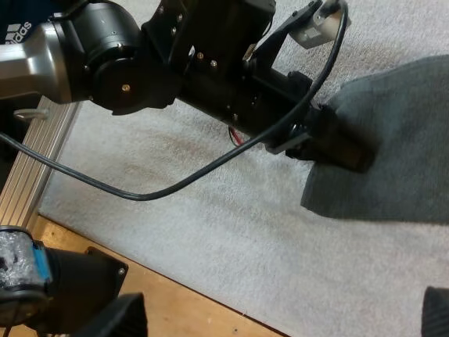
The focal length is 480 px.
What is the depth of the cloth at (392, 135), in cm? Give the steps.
Physical size ≈ 14.7 cm
Opposite edges: (388, 220), (396, 68)
Size in pixels = √((396 - 388)² + (220 - 68)²) = 152 px
Distance = focal length × physical size / size in pixels = 480 × 14.7 / 152 = 46.4 cm
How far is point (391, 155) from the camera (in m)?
0.452
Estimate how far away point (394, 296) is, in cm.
43.3
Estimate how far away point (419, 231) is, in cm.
43.4
